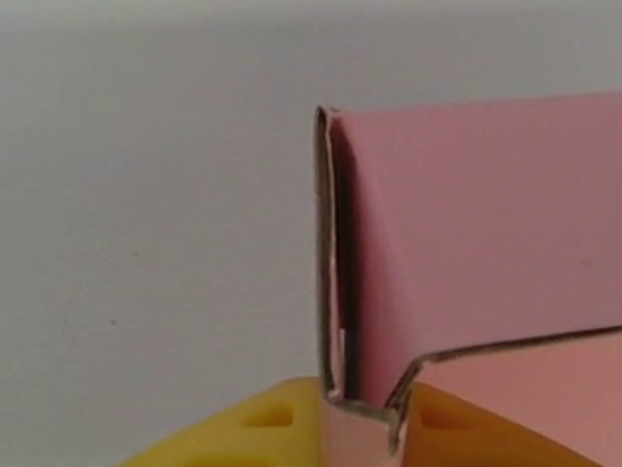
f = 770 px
The camera is separated from the surface at column 429, row 159 by 10 centimetres.
The camera is separated from the surface at column 609, row 260 by 8 centimetres.
The camera is separated from the surface at column 118, row 419 by 23 centimetres.
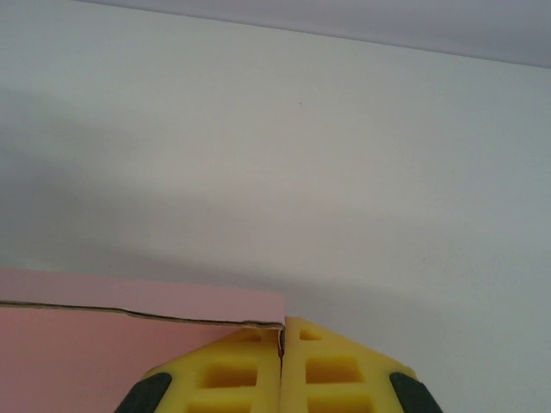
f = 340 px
The camera is separated from the surface at column 92, row 50 by 42 centimetres.
The camera is separated from the surface at column 212, row 33 by 46 centimetres.
The camera is separated from the surface at column 287, row 264 by 23 centimetres.
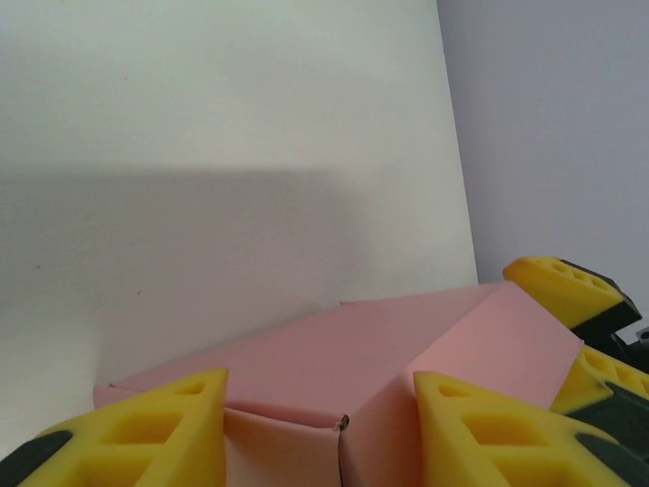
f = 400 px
The camera is separated from the surface at column 207, row 211 by 18 centimetres.
The camera is separated from the surface at column 304, row 24 by 27 centimetres.
The camera is separated from the surface at column 506, row 448 by 6 centimetres.
